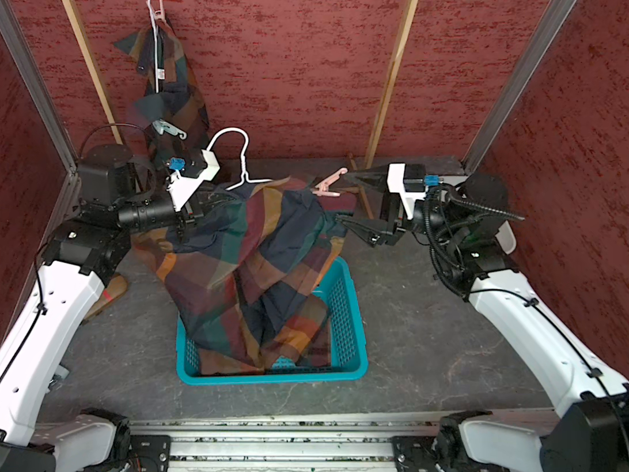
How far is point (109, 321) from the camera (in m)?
0.924
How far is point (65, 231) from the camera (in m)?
0.508
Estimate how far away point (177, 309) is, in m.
0.761
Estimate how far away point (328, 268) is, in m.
0.709
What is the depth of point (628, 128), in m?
0.751
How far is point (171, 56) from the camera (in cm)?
79.0
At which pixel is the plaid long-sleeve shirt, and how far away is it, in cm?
(242, 271), 76.8 cm
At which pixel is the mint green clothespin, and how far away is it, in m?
(160, 125), 0.698 m
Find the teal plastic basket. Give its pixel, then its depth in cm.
(349, 355), 81.6 cm
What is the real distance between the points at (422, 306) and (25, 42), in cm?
110.0
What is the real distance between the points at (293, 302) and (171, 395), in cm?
31.8
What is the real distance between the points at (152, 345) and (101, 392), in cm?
12.9
